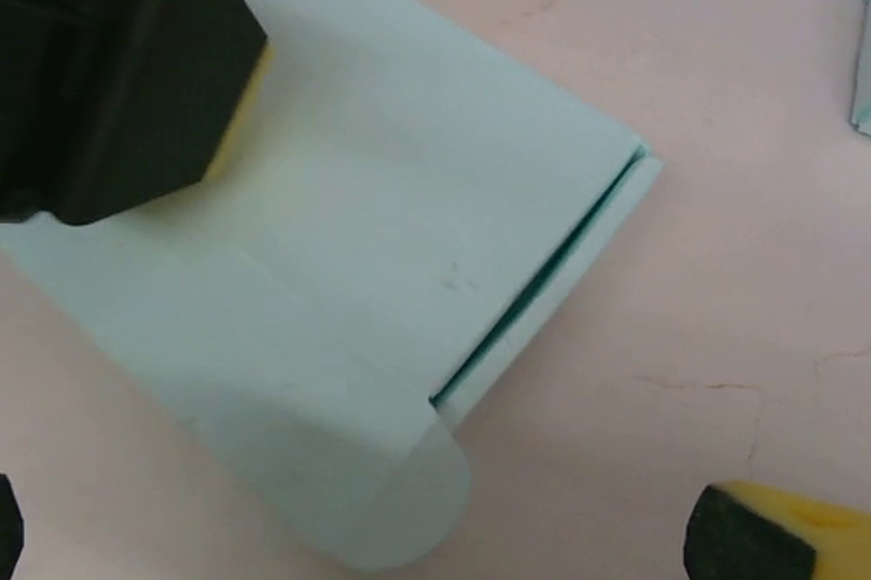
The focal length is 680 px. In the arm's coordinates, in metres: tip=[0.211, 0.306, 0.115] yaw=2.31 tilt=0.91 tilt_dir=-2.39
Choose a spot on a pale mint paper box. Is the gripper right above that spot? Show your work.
Pale mint paper box: pixel (364, 251)
Going straight down, the gripper lands at: (353, 539)
Error right in the picture ≈ 0.003 m
Error up in the picture ≈ 0.069 m
Picture right, in the arm's axes = (cos(yaw), sin(yaw)) = (cos(2.31), sin(2.31)) = (-0.674, 0.739)
Picture up, in the arm's axes = (-sin(yaw), cos(yaw)) = (-0.739, -0.674)
Move = error right × picture right + error up × picture up = 0.003 × (-0.674, 0.739) + 0.069 × (-0.739, -0.674) = (-0.053, -0.044) m
New position = tip + move = (0.211, 0.306) + (-0.053, -0.044) = (0.158, 0.262) m
Length of the move = √((-0.053)² + (-0.044)²) = 0.069 m
Lined up (within 0.02 m)? 0.069 ≥ 0.02, so no
